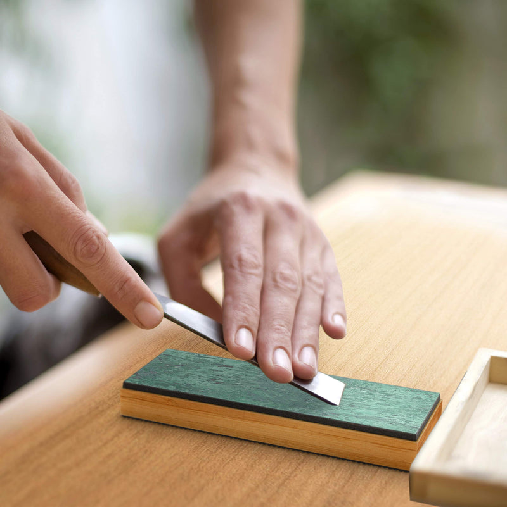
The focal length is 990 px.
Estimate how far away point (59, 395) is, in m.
0.562
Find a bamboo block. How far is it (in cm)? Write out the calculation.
Location: (281, 409)
Opposite edges: (123, 384), (430, 430)
Apparent span = √((430 - 123)² + (430 - 384)²) = 310 px
True span ≈ 16.2 cm
Distance = focal length × true span / apparent span = 990 × 16.2 / 310 = 51.7 cm
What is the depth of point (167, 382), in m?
0.539
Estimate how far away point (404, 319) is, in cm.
61.8
